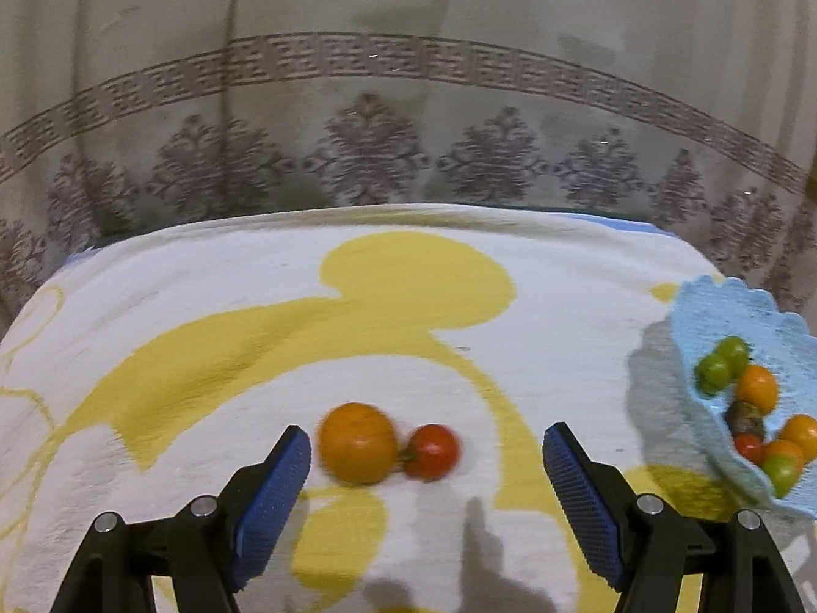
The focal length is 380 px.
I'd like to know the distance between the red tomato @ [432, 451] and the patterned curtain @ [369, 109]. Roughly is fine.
About 35 cm
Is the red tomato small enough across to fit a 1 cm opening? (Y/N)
N
